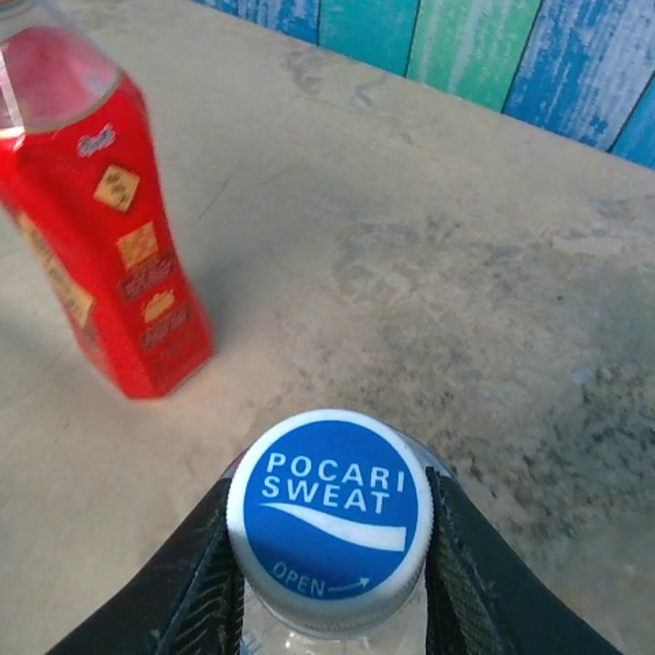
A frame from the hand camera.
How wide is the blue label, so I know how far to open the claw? 2.5 cm.
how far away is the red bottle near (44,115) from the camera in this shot 15.5 cm.
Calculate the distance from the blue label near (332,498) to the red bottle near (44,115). 14.2 cm.
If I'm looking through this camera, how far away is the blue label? 7.9 cm.
